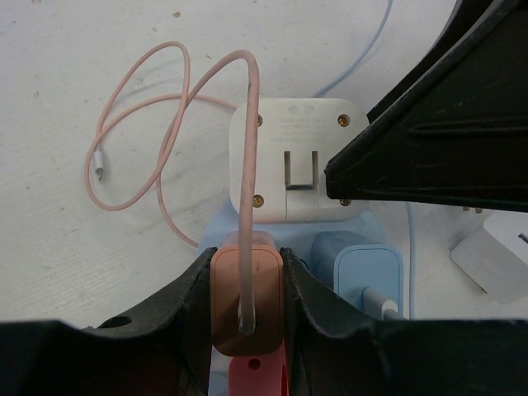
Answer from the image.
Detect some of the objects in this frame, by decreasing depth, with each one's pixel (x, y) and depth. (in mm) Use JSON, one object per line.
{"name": "light blue cable", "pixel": [319, 93], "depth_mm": 280}
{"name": "light blue cable", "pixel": [410, 210], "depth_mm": 270}
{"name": "white power adapter", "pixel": [495, 256], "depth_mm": 223}
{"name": "light blue plastic base", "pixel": [300, 238], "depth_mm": 153}
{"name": "white power adapter", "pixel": [297, 139], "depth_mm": 143}
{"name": "red plastic part", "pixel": [261, 375], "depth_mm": 141}

